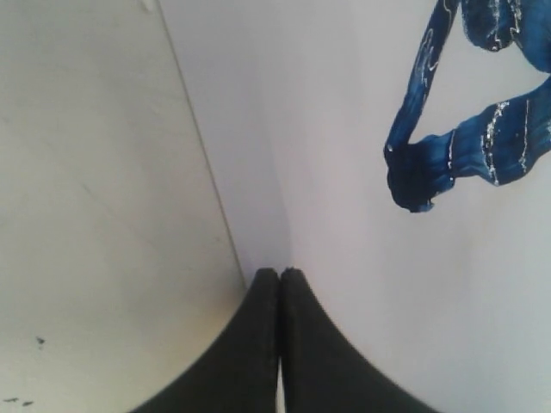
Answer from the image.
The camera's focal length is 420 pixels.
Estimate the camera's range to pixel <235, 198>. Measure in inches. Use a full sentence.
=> The camera depth at pixel <235, 198> is 4.8 inches.
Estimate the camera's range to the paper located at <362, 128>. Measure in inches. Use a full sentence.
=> The camera depth at the paper located at <362, 128> is 5.4 inches.
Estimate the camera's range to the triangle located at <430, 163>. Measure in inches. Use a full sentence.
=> The camera depth at the triangle located at <430, 163> is 6.0 inches.
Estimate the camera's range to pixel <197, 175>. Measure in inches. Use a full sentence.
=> The camera depth at pixel <197, 175> is 4.5 inches.
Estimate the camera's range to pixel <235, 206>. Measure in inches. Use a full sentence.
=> The camera depth at pixel <235, 206> is 4.8 inches.
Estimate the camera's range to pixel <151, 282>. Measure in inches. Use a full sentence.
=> The camera depth at pixel <151, 282> is 4.5 inches.
